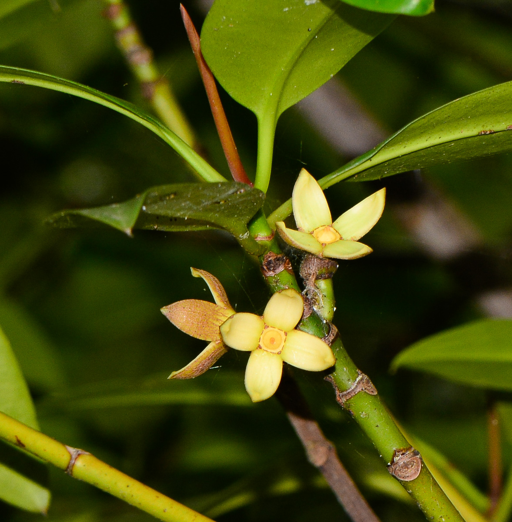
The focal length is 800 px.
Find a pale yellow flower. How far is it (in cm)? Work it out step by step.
Position in the image: (274, 342)
Edge pixels: (230, 347), (314, 336)
Span in pixels = √((314 - 230)² + (347 - 336)²) = 85 px
Real span ≈ 1.6 cm
Distance from the camera = focal length · real span / span in pixels = 800 · 1.6 / 85 = 15.1 cm
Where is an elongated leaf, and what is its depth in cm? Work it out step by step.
Position in the image: (175, 210)
Edge pixels: (48, 219), (261, 204)
Span in pixels = √((261 - 48)² + (219 - 204)²) = 214 px
Real span ≈ 3.8 cm
Distance from the camera = focal length · real span / span in pixels = 800 · 3.8 / 214 = 14.2 cm
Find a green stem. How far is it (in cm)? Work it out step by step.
Position in the image: (264, 151)
Edge pixels: (261, 189), (269, 111)
Span in pixels = √((269 - 261)² + (189 - 111)²) = 78 px
Real span ≈ 1.7 cm
Distance from the camera = focal length · real span / span in pixels = 800 · 1.7 / 78 = 17.4 cm
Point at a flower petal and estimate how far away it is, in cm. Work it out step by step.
Position in the image: (197, 318)
Edge pixels: (160, 310), (223, 322)
Span in pixels = √((223 - 160)² + (322 - 310)²) = 64 px
Real span ≈ 1.3 cm
Distance from the camera = focal length · real span / span in pixels = 800 · 1.3 / 64 = 16.2 cm
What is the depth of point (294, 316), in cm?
15.3
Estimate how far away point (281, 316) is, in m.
0.154
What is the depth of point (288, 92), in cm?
18.2
